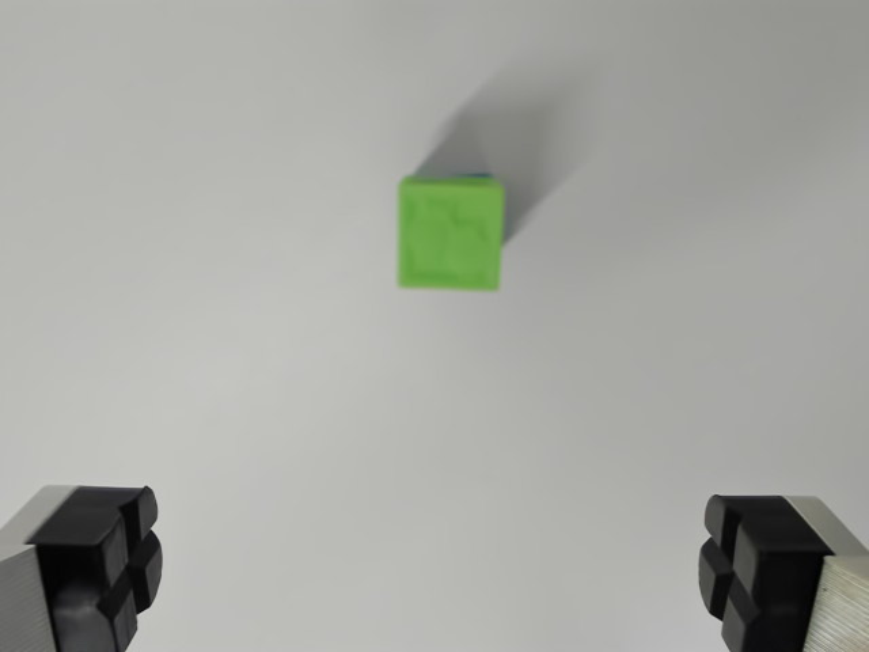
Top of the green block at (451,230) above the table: 10.4 centimeters.
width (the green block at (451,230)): 5.3 centimeters.
